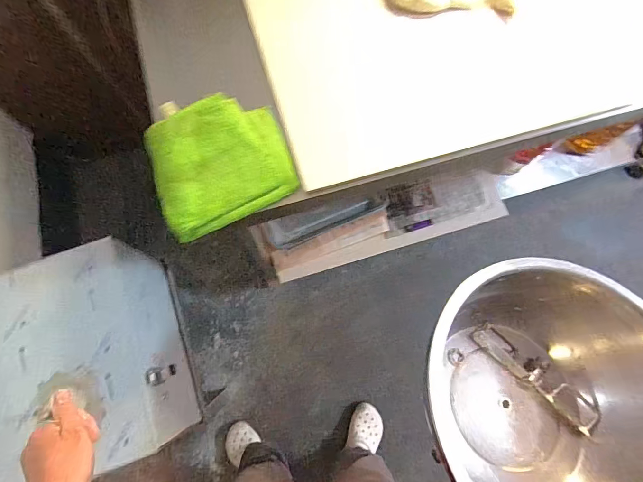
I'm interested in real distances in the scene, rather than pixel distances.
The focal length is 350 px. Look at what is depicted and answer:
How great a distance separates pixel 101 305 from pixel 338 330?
0.850 meters

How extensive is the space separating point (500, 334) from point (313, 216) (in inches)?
25.01

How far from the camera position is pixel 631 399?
0.561 metres

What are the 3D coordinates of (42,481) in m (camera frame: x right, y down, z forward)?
(-0.290, 0.250, 0.359)

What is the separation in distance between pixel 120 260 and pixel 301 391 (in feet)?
2.722

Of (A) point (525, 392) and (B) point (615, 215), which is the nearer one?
(A) point (525, 392)

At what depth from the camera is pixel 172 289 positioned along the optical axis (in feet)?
3.423

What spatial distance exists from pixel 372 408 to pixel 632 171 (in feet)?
4.826

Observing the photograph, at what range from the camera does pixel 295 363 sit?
4.377 ft

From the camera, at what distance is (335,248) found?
116.0 cm

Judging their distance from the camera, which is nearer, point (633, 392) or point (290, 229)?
point (633, 392)

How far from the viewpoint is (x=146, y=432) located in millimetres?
669

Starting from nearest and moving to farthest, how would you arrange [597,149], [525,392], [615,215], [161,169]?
[161,169] → [525,392] → [597,149] → [615,215]

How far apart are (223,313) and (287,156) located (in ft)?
3.177

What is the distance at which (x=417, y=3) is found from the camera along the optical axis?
62.3 cm

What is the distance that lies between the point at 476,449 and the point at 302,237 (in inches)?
28.80

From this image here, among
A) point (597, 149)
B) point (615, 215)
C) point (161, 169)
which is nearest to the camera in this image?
point (161, 169)

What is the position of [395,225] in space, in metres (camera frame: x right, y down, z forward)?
(0.255, -0.053, 1.188)

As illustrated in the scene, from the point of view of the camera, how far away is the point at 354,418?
4.054ft

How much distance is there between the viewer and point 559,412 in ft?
1.972

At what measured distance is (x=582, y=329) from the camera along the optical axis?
23.66 inches

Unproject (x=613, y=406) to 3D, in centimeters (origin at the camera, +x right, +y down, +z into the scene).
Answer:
(49.2, 27.9, 58.3)

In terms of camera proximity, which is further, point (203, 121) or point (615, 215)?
point (615, 215)
